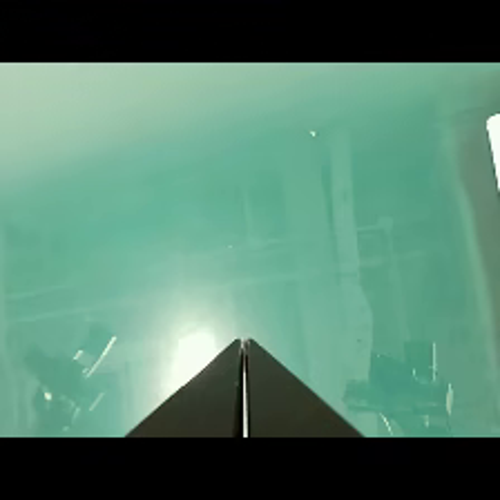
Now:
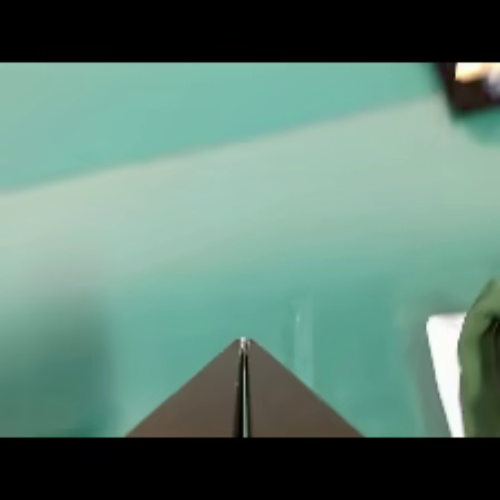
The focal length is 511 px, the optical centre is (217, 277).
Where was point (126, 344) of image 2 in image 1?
[97, 196]
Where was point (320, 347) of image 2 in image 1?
[333, 173]
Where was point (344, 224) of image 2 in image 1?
out of view
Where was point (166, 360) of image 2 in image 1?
[146, 209]
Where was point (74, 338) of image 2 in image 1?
[39, 194]
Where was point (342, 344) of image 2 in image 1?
[361, 166]
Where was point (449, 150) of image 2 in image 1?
out of view
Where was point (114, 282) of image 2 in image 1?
[75, 120]
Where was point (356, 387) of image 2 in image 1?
[379, 219]
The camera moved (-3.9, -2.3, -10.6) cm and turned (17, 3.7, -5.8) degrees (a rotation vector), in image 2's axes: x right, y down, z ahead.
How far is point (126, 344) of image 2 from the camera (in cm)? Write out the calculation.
In image 1: (97, 196)
Lens distortion: small
With the camera's turn undone = (97, 196) rotated by (-17, -3.7, 5.8) degrees = (64, 335)
Shift in x = 64 - 126 = -62 px
Pixels from centre = 64 - 217 = -153 px
Depth = (focal length * move right - pixels from centre * move ahead) / shift = (511 * (-3.9) - (-153) * (-10.6)) / (-62) = (-1992.9 - 1621.8) / (-62) = -3614.7 / (-62) = 58.3 cm
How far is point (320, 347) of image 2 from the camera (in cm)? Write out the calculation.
In image 1: (333, 173)
Lens distortion: small
With the camera's turn undone = (333, 173) rotated by (-17, -3.7, 5.8) degrees = (299, 337)
Shift in x = 299 - 320 = -21 px
Pixels from centre = 299 - 217 = 82 px
Depth = (focal length * move right - pixels from centre * move ahead) / shift = (511 * (-3.9) - 82 * (-10.6)) / (-21) = (-1992.9 - (-869.2)) / (-21) = -1123.7 / (-21) = 53.5 cm
